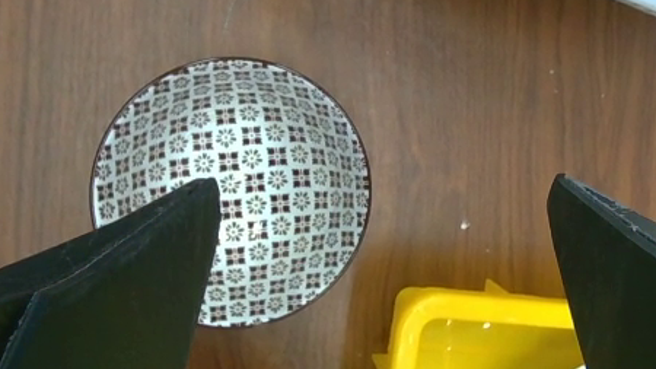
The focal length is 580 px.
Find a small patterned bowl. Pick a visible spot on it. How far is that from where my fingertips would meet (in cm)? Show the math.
Where the fingertips would meet: at (382, 190), depth ≈ 14.9 cm
Small patterned bowl: at (245, 123), depth ≈ 29.0 cm
Forward = object depth − fingertip depth = 29.0 − 14.9 = 14.1 cm
Right of the fingertips ≈ -7.0 cm
Down from the fingertips ≈ -1.7 cm
Total distance = √(forward² + right² + down²) = √(14.1² + (-7.0)² + (-1.7)²) = 15.8 cm
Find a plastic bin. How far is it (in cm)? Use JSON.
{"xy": [471, 356], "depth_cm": 32.9}
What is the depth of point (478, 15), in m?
0.332
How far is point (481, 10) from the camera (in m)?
0.333
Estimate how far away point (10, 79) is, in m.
0.278
